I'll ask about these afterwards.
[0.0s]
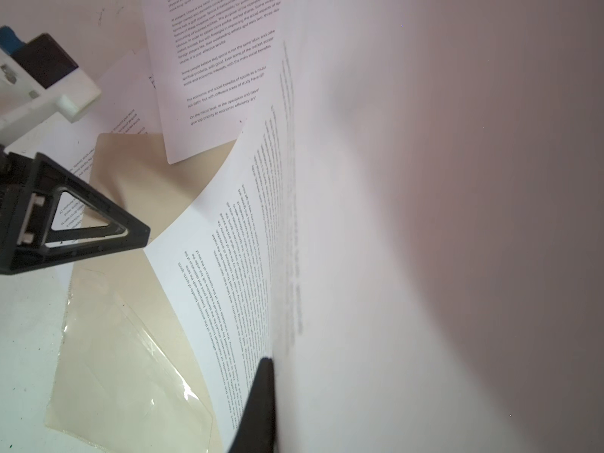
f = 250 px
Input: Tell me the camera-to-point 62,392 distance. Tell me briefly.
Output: I'd say 248 mm.
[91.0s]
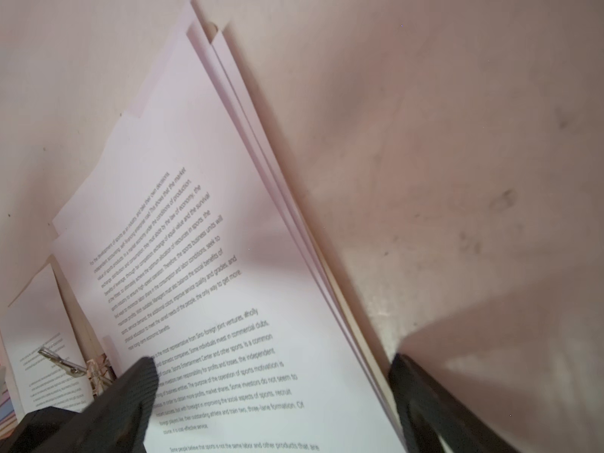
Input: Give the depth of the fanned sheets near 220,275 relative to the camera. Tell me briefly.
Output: The depth is 133 mm.
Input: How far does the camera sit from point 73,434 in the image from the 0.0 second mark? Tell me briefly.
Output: It's 243 mm away.
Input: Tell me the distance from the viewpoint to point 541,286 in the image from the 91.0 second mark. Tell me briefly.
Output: 81 mm or so.
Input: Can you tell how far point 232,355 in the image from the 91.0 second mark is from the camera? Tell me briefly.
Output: Point 232,355 in the image from the 91.0 second mark sits about 139 mm away.
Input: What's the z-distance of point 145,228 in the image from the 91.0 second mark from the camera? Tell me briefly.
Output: Roughly 156 mm.
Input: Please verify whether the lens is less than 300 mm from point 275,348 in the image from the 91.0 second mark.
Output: yep
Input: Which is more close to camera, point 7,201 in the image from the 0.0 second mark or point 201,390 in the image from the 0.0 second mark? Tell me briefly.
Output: Point 7,201 in the image from the 0.0 second mark, I think.
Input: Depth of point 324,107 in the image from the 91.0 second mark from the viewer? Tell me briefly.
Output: It's roughly 98 mm from the lens.
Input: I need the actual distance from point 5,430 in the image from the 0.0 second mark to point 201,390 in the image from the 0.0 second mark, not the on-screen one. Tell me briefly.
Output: Close to 261 mm.
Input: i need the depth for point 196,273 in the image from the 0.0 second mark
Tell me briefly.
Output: About 238 mm.
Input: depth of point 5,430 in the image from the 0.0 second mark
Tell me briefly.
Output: Roughly 254 mm from the viewpoint.
